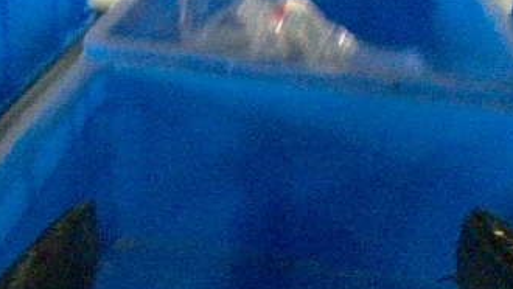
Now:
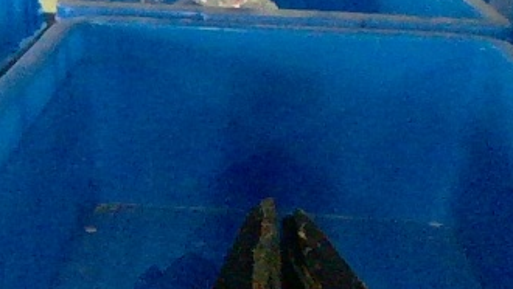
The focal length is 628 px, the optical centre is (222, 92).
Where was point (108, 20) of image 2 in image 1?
[133, 64]
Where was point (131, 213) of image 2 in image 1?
[149, 251]
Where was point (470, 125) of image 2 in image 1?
[503, 201]
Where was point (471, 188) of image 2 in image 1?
hidden
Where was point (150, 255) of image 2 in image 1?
out of view
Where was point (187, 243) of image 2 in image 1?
out of view
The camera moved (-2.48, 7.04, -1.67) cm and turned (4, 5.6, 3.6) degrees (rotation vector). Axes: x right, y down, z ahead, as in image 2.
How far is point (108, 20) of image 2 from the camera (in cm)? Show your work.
Same point in image 1: (133, 64)
Lens distortion: small
Corrected for the turn = (133, 64) rotated by (-4, -5.6, -3.6) degrees = (69, 115)
Parallax in y = 115 - 20 = 95 px
Pixels from centre = 115 - 92 = 23 px
Depth = (focal length * move down - pixels from centre * move ahead) / parallax = (628 * 7.04 - 23 * (-1.67)) / 95 = (4421.12 - (-38.41)) / 95 = 4459.53 / 95 = 46.9 cm
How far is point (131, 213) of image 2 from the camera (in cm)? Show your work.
Same point in image 1: (149, 251)
Lens distortion: small
Corrected for the turn = (149, 251) rotated by (-4, -5.6, -3.6) degrees = (96, 308)
Parallax in y = 308 - 213 = 95 px
Pixels from centre = 308 - 92 = 216 px
Depth = (focal length * move down - pixels from centre * move ahead) / parallax = (628 * 7.04 - 216 * (-1.67)) / 95 = (4421.12 - (-360.72)) / 95 = 4781.84 / 95 = 50.3 cm
